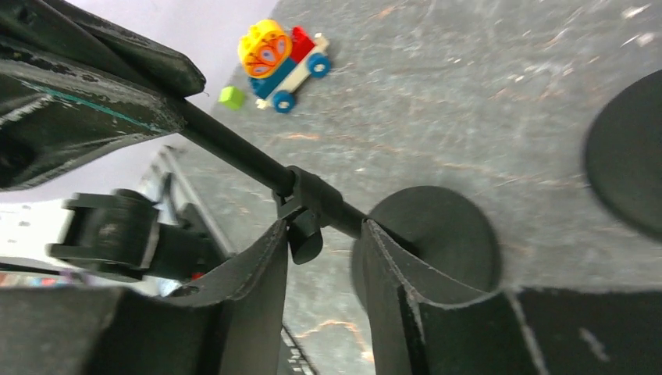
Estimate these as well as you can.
<question>The toy train: nearer than 500 millimeters to the end effector's fingertips?</question>
<answer>Yes</answer>
